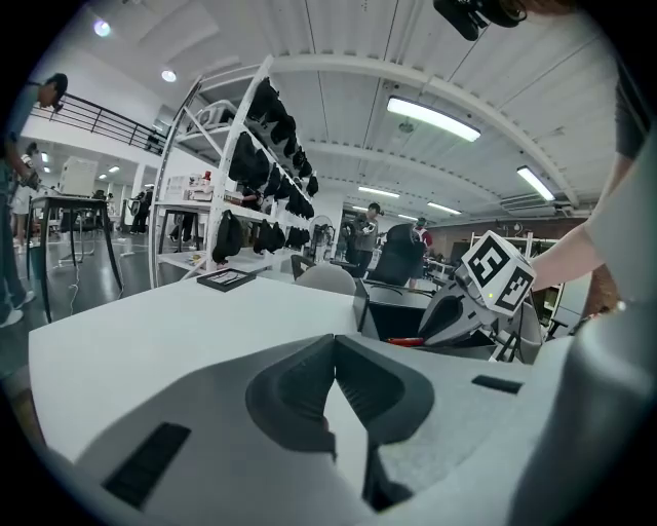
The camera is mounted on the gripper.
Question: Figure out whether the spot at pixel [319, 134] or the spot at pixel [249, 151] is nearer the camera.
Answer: the spot at pixel [249, 151]

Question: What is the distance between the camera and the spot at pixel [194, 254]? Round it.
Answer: 0.8 m

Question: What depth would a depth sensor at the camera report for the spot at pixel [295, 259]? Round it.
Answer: 1.6 m

